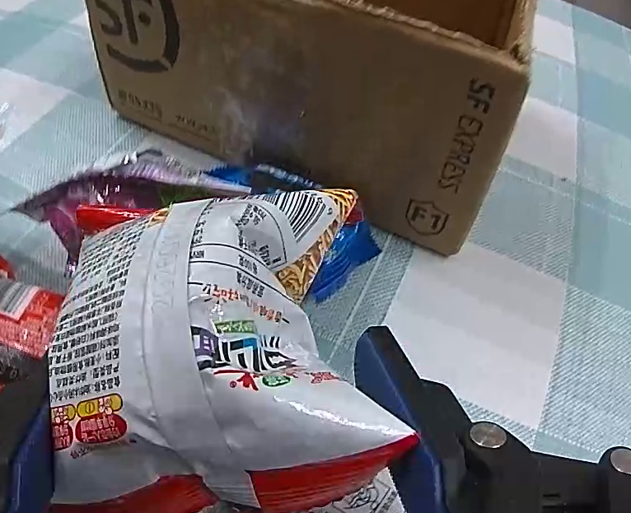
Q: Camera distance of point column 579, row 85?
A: It's roughly 33.4 cm from the lens.
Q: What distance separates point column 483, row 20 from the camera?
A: Roughly 27.9 cm.
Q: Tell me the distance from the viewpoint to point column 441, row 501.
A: 7.2 cm.
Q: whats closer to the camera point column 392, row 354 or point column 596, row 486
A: The nearer one is point column 596, row 486.
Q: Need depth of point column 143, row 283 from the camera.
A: Roughly 9.2 cm.
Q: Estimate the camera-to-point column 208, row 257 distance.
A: I'd estimate 9.8 cm.
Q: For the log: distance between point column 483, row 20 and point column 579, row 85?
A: Just about 11.3 cm.
